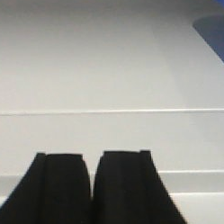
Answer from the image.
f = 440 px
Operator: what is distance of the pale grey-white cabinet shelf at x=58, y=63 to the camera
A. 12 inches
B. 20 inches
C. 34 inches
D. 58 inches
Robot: A. 12 inches
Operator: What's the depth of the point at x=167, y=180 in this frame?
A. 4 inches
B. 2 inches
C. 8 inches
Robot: C. 8 inches
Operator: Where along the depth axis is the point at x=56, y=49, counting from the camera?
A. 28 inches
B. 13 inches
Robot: B. 13 inches
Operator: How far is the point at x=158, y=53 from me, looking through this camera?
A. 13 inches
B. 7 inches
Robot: A. 13 inches
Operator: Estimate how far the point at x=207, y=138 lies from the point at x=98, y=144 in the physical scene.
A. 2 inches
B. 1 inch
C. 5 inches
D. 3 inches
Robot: A. 2 inches
